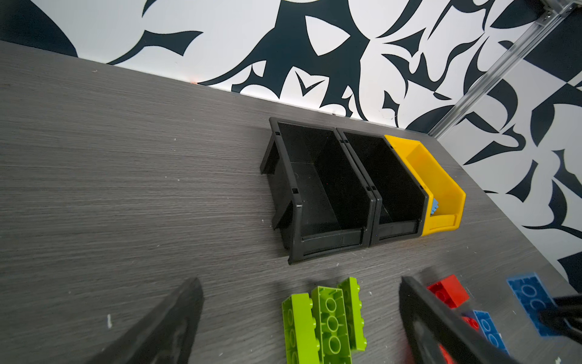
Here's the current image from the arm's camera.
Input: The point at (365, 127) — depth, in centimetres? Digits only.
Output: 62.2
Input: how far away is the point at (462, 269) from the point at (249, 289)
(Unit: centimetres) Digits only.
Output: 39.0
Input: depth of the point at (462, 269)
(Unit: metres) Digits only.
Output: 0.374
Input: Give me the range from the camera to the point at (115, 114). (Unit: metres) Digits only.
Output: 0.296
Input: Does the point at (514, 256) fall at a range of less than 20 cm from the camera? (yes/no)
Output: no
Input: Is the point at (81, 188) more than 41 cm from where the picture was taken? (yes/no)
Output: no
